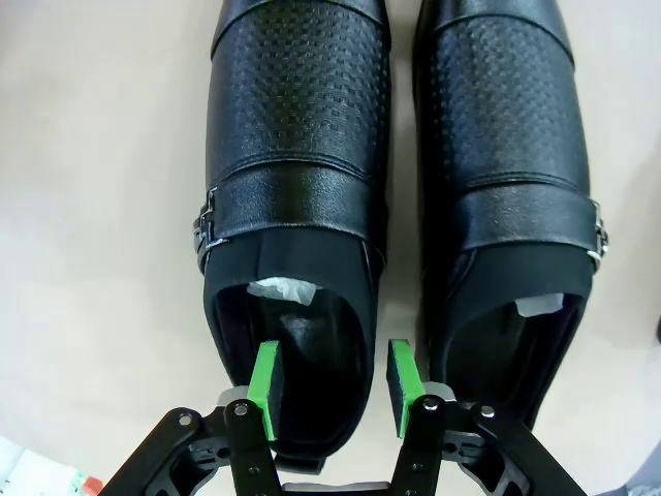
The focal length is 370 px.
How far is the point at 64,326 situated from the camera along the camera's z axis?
0.856 ft

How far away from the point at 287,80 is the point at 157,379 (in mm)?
254

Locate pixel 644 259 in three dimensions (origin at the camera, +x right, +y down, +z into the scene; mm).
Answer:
(231, 3, 207)

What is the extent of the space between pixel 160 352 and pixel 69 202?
13.1 cm

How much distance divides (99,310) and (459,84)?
281mm

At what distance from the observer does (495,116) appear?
0.416 feet

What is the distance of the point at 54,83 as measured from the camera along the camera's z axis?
0.182m

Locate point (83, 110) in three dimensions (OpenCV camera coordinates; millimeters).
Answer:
(-159, -93, 191)

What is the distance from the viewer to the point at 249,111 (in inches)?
5.17

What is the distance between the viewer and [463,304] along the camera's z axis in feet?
0.414

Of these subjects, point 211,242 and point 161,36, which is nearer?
point 211,242

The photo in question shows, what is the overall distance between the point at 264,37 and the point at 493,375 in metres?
0.202

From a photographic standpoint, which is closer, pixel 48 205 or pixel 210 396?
pixel 48 205

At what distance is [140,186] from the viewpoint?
21.0 cm

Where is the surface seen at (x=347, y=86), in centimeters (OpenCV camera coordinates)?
(0.6, -6.4, 13.3)

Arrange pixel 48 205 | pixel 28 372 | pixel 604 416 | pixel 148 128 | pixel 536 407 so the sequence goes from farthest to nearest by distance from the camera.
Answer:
pixel 28 372 > pixel 604 416 > pixel 48 205 > pixel 148 128 > pixel 536 407

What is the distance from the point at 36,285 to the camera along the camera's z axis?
247 millimetres

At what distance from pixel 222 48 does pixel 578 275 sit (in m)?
0.171

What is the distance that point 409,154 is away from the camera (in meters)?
0.194

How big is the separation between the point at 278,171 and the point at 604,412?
362mm

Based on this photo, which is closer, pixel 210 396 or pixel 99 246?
pixel 99 246

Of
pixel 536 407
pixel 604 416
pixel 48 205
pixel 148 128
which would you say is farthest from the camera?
pixel 604 416

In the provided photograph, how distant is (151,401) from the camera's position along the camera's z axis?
0.938ft
